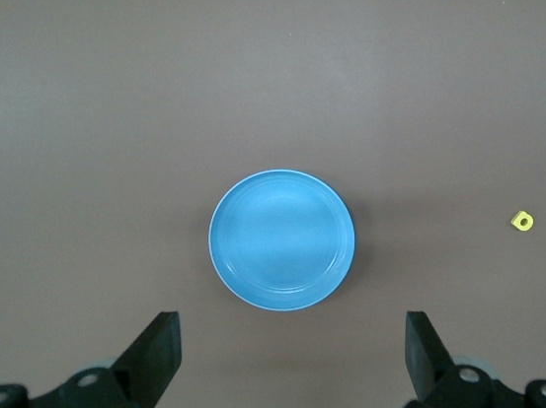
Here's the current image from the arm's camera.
Question: How far away along the pointing direction is the blue plate at pixel [280, 239] from the gripper fingertips in centimetres?
Answer: 37.0 cm

Question: Is the robot's tool lined up with the blue plate at pixel [280, 239], allowing 4 cm of error?
Answer: no

